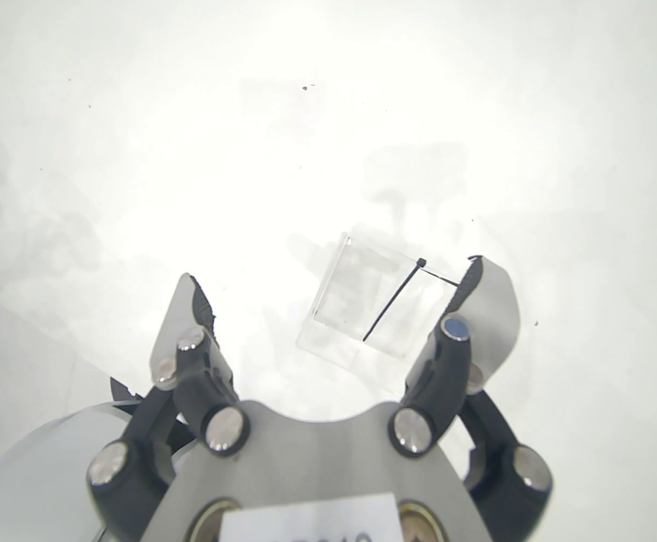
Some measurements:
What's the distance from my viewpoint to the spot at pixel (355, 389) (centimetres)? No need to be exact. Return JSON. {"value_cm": 23}
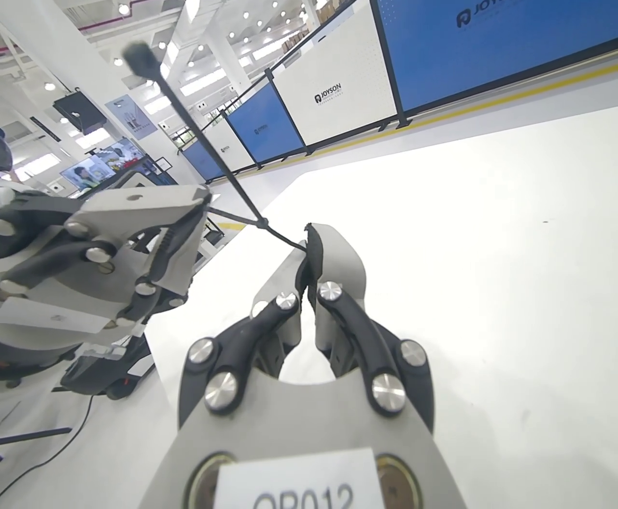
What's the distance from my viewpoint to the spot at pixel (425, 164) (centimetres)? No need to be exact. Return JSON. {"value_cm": 39}
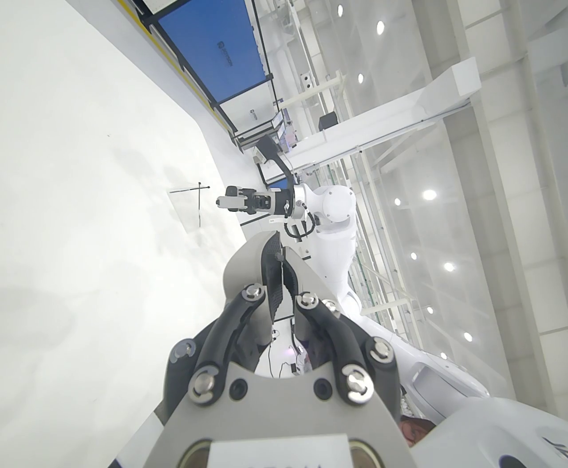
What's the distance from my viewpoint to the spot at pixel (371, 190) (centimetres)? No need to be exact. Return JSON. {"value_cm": 420}
